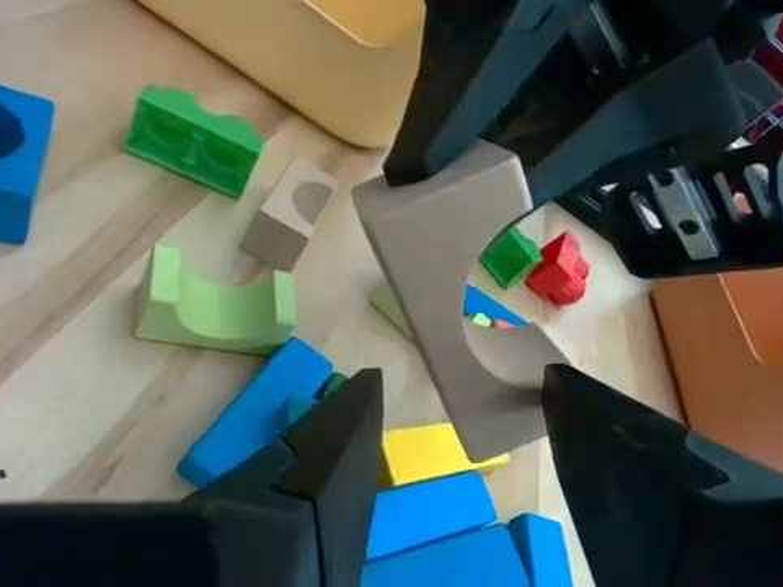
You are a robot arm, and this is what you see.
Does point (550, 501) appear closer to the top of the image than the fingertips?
no
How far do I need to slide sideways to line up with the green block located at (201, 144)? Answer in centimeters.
11.8 cm left
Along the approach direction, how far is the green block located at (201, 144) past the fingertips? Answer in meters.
0.188 m
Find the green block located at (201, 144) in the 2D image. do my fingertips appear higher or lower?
lower
